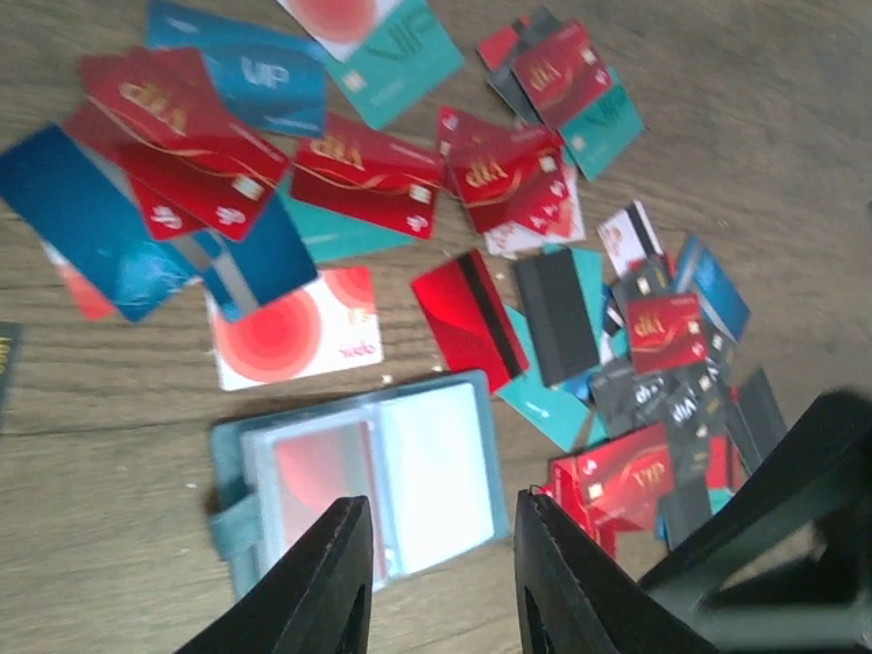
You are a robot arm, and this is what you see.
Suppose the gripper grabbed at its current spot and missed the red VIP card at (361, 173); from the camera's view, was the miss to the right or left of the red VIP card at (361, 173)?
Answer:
right
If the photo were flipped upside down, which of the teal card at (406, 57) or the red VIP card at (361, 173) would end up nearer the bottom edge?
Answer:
the teal card
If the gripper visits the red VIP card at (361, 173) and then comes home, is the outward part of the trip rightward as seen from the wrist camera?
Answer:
no
